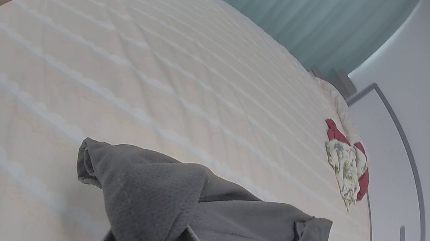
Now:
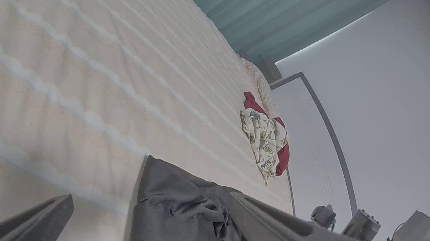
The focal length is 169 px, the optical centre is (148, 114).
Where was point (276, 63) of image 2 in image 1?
[349, 76]
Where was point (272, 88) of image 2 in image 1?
[349, 104]
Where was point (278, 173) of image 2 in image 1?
[358, 199]
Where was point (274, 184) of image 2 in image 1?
[354, 210]
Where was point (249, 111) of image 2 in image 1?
[333, 143]
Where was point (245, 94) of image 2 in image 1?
[327, 121]
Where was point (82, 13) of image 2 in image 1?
[217, 93]
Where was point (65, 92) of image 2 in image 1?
[231, 167]
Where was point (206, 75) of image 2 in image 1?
[297, 117]
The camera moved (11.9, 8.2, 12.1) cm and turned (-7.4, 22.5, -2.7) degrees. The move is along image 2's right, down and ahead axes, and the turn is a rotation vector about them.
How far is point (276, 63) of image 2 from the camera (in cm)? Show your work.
Same point in image 1: (349, 76)
Lens distortion: too large to triangulate
Estimated depth ≈ 153.4 cm
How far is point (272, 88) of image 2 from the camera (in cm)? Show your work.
Same point in image 1: (349, 104)
Lens distortion: too large to triangulate
Estimated depth ≈ 142.9 cm
